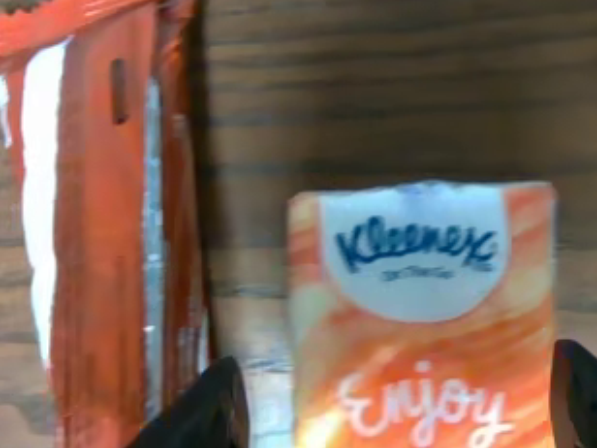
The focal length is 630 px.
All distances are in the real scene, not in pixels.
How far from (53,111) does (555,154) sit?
112 millimetres

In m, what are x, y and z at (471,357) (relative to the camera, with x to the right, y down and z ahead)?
(0.032, 0.025, 0.115)

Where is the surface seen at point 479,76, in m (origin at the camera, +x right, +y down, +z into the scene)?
(0.044, -0.036, 0.146)

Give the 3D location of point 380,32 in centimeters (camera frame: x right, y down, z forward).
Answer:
(2.0, -4.7, 14.9)

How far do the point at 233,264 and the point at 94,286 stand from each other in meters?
0.04

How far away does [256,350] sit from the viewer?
6.09 inches

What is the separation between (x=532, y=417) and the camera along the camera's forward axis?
0.11 metres

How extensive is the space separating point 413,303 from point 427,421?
2.2cm

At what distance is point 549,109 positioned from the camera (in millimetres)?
143

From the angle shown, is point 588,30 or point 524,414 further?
point 588,30

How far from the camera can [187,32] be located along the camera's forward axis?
0.510ft

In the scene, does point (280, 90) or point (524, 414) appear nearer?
point (524, 414)

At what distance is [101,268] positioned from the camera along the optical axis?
4.93 inches

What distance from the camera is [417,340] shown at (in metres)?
0.12

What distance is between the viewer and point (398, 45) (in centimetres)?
14.9

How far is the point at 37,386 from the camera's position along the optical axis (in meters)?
0.16

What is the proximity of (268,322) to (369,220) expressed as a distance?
0.152 feet

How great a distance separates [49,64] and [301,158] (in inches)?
2.30

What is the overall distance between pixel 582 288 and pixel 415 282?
0.05 m

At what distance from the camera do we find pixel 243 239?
155mm

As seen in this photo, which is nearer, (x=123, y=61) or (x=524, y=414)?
(x=524, y=414)
